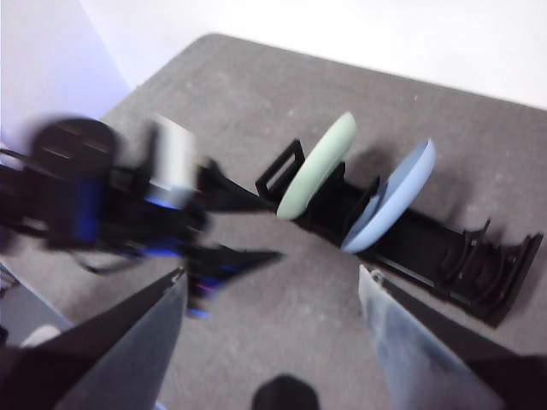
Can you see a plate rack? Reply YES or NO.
YES
